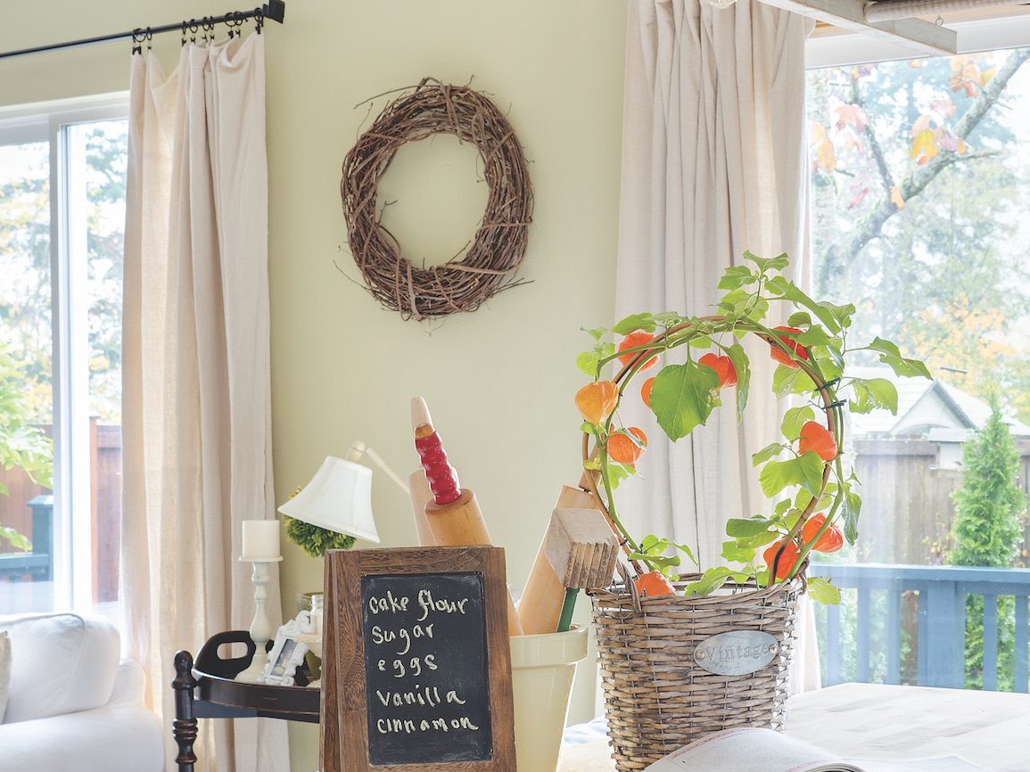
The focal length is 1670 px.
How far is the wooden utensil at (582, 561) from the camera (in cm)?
178.9
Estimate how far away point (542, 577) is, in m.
1.795
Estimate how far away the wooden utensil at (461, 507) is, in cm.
179.3
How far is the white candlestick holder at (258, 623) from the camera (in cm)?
394.9
